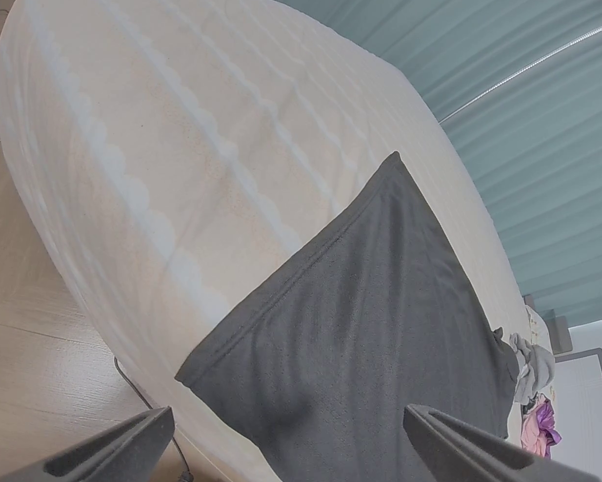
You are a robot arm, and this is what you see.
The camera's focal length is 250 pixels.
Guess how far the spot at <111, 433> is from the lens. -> about 0.050 m
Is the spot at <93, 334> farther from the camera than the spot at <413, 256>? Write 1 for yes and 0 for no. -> 1
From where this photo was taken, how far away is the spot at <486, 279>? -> about 0.582 m
